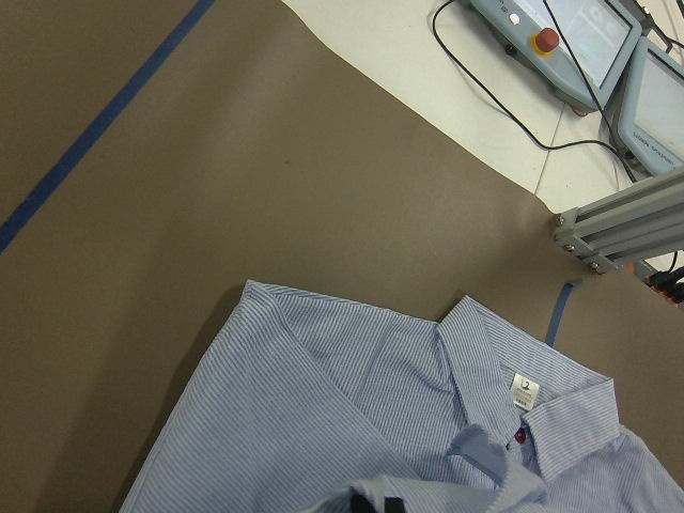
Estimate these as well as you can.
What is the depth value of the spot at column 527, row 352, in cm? Roughly 43.3 centimeters.
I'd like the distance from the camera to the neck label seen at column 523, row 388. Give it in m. Approximately 0.420 meters.
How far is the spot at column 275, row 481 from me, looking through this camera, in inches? 12.6 inches from the camera.
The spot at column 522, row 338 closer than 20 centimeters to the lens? No.
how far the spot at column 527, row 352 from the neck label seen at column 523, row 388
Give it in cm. 3.2 centimeters or so.
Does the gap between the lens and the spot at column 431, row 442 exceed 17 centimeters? Yes.
